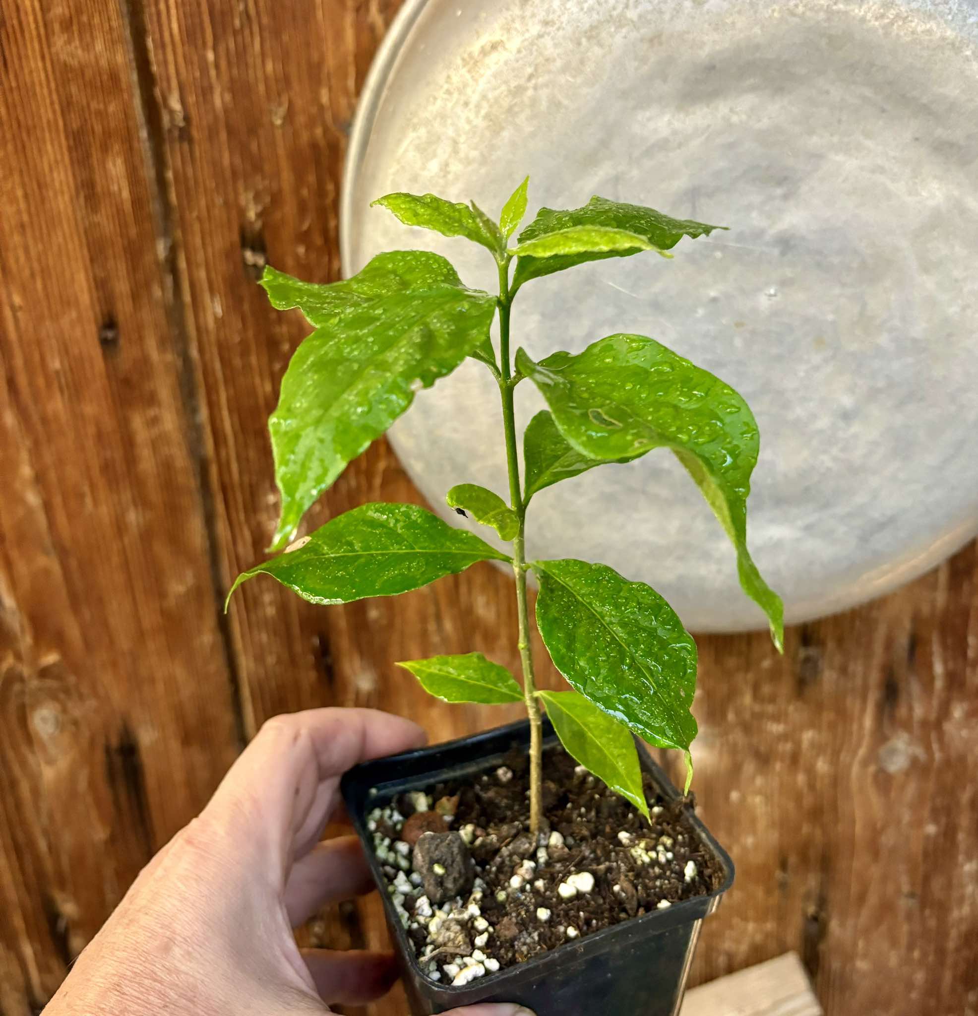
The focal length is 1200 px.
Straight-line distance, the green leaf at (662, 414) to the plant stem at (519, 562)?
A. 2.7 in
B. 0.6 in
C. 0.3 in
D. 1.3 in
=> A.
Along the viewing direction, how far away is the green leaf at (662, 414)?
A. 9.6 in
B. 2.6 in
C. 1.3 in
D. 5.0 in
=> A.
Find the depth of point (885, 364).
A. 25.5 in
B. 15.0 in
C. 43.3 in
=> B.
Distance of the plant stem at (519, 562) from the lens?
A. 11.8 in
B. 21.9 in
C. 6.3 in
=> A.
